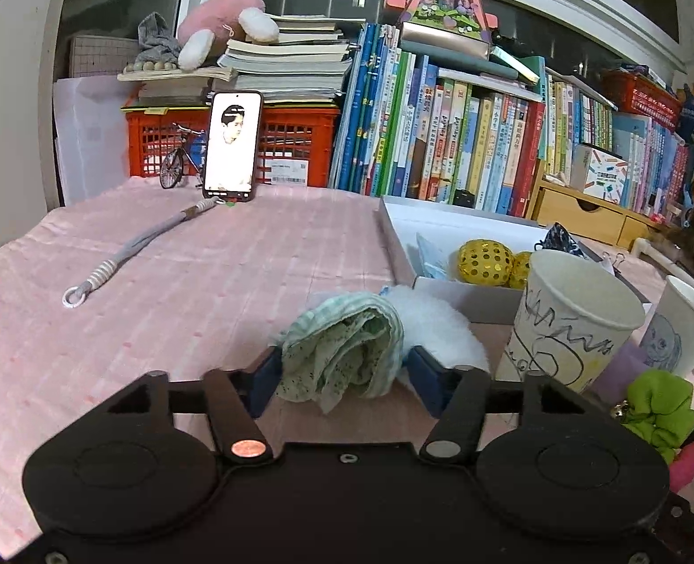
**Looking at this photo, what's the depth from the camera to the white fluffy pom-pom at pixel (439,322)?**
It's about 158 mm away.

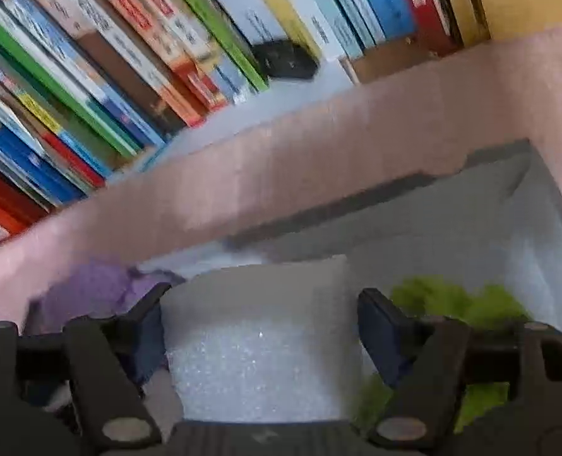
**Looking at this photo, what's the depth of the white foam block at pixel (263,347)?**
It's about 118 mm away.

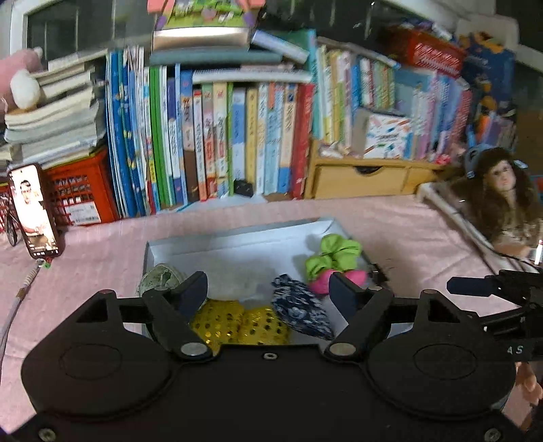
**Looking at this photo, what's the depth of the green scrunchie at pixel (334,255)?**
It's about 322 mm away.

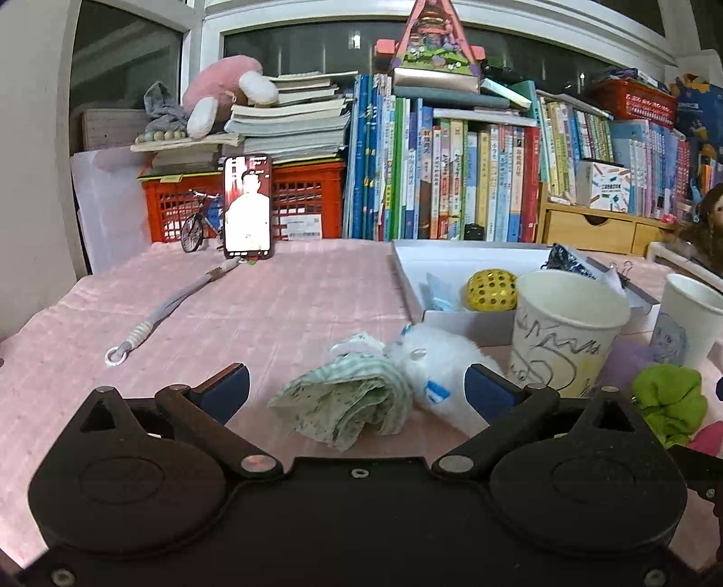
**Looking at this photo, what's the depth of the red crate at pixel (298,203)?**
It's about 541 mm away.

